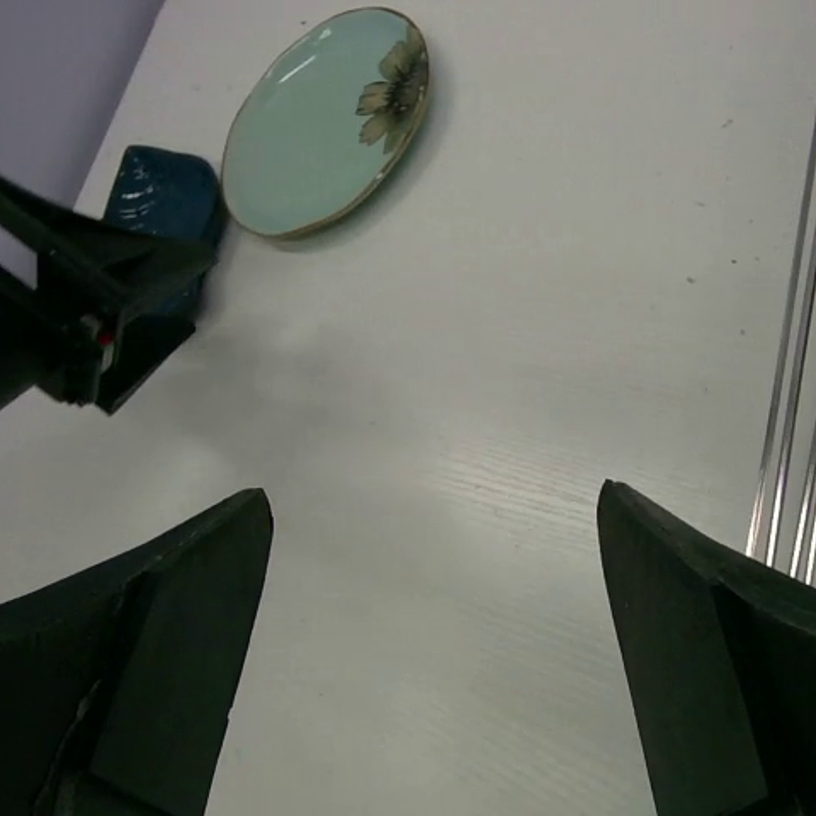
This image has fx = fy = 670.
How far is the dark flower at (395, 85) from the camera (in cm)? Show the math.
Real span ≈ 8.6 cm
Opposite edges: (368, 143), (420, 34)
Span in the image = √((420 - 368)² + (143 - 34)²) = 121 px
Depth = focal length · real span / span in the image = 670 · 8.6 / 121 = 47.6 cm
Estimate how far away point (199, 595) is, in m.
0.108
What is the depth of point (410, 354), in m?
0.423
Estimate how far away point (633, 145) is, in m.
0.390
